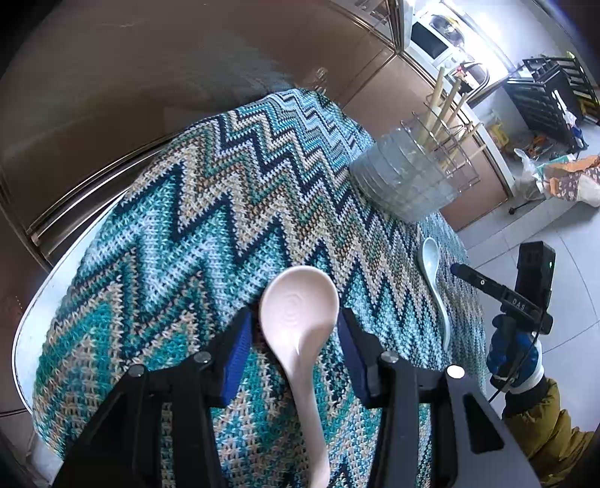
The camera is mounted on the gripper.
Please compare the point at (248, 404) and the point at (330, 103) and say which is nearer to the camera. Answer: the point at (248, 404)
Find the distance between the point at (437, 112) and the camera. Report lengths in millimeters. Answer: 170 mm
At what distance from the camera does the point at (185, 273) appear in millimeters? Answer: 111 mm
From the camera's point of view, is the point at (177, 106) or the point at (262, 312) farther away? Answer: the point at (177, 106)
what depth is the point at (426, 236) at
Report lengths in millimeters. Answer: 346 mm
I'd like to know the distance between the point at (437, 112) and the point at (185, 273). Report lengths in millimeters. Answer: 260 mm
